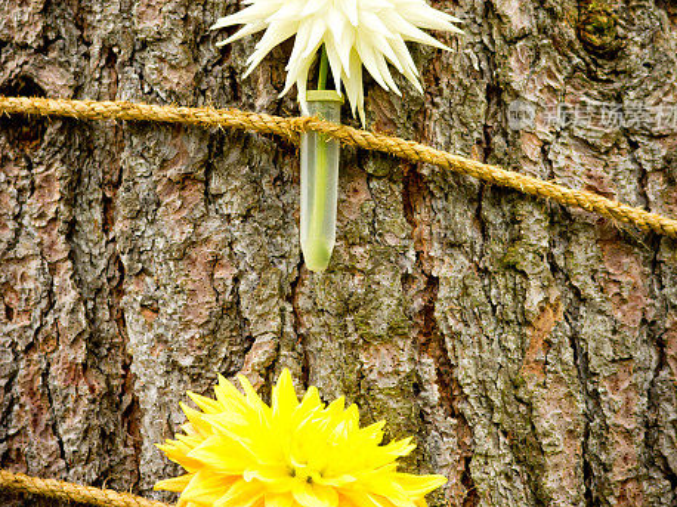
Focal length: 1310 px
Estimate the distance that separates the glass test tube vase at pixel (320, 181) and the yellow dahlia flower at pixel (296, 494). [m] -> Around 0.170 m.
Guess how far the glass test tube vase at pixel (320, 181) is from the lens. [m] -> About 0.728 m from the camera.
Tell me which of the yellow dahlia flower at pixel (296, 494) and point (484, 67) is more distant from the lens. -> Point (484, 67) is further away.
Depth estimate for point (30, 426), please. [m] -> Its depth is about 0.754 m.
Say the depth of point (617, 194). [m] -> Somewhere near 0.786 m.
